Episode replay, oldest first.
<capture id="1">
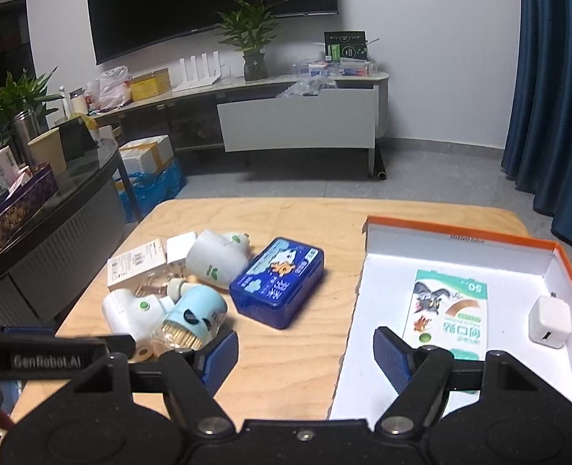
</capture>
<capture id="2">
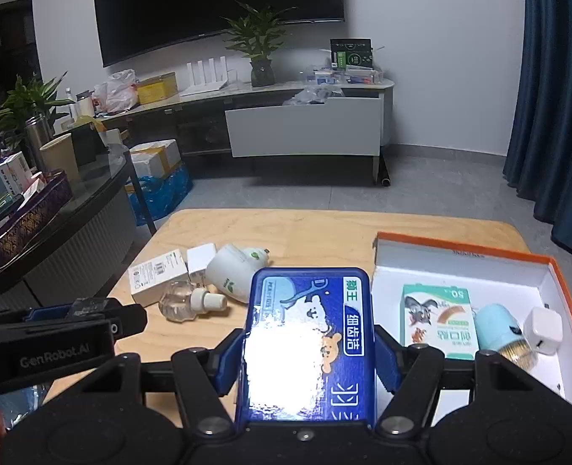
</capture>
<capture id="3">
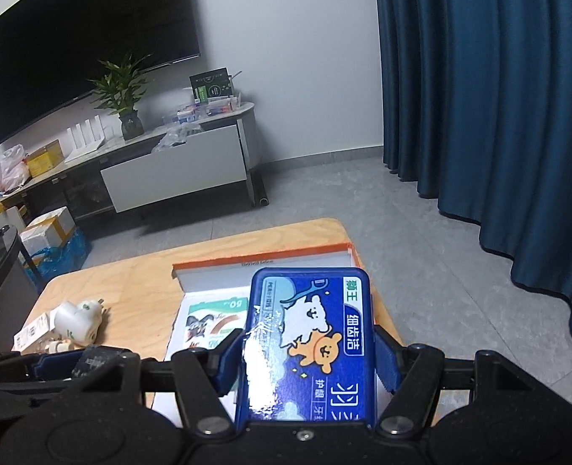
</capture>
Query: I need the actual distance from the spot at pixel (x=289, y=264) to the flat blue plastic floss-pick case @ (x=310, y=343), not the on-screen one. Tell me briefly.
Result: It's about 10.1 inches.
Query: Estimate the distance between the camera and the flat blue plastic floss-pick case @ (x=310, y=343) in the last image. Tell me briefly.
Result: That's 4.5 inches.
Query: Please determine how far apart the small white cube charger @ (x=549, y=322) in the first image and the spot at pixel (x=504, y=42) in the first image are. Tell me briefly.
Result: approx 61.3 inches
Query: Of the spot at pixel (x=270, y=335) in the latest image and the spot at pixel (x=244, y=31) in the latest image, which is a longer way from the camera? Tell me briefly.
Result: the spot at pixel (x=244, y=31) in the latest image
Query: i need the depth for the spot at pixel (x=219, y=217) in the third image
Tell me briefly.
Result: I'd say 54.8 inches.
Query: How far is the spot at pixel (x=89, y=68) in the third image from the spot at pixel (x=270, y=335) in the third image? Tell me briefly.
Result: 65.9 inches or so.
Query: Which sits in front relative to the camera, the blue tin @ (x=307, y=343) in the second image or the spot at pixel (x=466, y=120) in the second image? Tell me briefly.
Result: It's the blue tin @ (x=307, y=343) in the second image.
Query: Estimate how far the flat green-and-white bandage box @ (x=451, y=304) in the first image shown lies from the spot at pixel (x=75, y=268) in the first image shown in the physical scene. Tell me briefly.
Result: Straight line: 25.6 inches.
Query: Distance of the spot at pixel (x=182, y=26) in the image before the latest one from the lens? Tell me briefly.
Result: Roughly 50.3 inches.
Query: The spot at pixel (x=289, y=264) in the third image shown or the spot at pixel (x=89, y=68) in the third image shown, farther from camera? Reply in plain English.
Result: Looks like the spot at pixel (x=89, y=68) in the third image shown.
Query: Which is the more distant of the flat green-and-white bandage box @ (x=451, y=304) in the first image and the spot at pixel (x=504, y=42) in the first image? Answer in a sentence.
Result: The spot at pixel (x=504, y=42) in the first image is more distant.
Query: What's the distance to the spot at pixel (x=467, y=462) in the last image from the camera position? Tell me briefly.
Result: Roughly 1.4 inches from the viewpoint.
